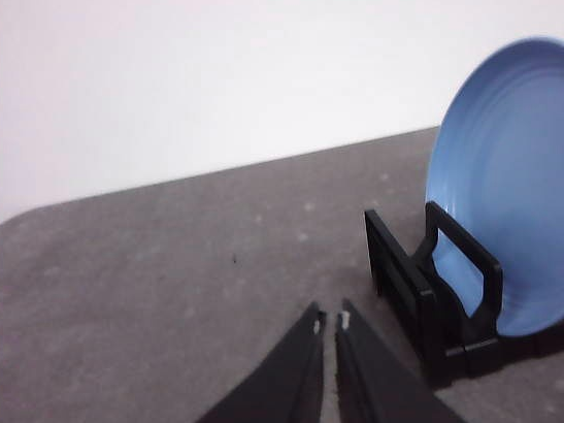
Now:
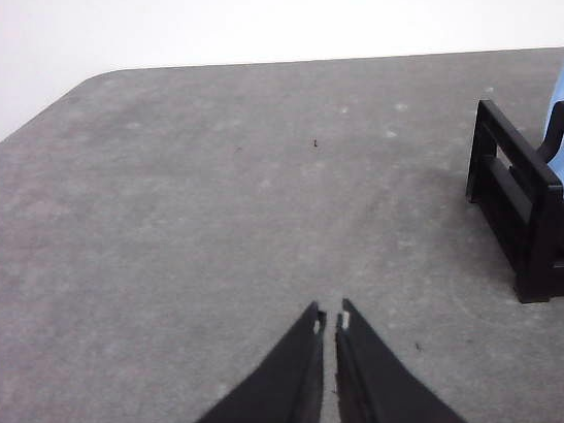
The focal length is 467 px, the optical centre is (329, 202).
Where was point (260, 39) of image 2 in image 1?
[171, 159]
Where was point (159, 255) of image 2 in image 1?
[90, 415]
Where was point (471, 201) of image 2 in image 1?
[379, 295]
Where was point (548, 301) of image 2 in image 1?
[450, 386]
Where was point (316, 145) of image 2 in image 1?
[235, 261]
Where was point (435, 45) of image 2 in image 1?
[334, 139]
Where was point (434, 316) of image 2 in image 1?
hidden
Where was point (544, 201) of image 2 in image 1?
[422, 306]
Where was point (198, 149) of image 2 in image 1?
[120, 286]
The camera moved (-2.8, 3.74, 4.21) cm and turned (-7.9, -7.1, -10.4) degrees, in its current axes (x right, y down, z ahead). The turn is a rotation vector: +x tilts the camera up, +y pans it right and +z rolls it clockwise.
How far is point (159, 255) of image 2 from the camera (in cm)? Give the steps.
Match in image 1: (90, 415)
Lens distortion: small
With the camera's turn undone = (90, 415) rotated by (7.9, 7.1, 10.4) degrees = (142, 296)
Parallax in y = 296 - 255 = 41 px
Pixels from centre = 296 - 202 = 94 px
Depth = (focal length · move down - pixels from centre · move ahead) / parallax = (467 · 3.74 - 94 · 4.21) / 41 = (1746.58 - 395.74) / 41 = 1350.84 / 41 = 32.9 cm
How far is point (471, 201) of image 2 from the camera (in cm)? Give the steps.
Match in image 1: (379, 295)
Lens distortion: small
With the camera's turn undone = (379, 295) rotated by (7.9, 7.1, 10.4) degrees = (425, 244)
Parallax in x = 425 - 471 = -46 px
Pixels from centre = 425 - 329 = 96 px
Depth = (focal length · move right - pixels from centre · move ahead) / parallax = (467 · (-2.8) - 96 · 4.21) / (-46) = (-1307.6 - 404.16) / (-46) = -1711.76 / (-46) = 37.2 cm
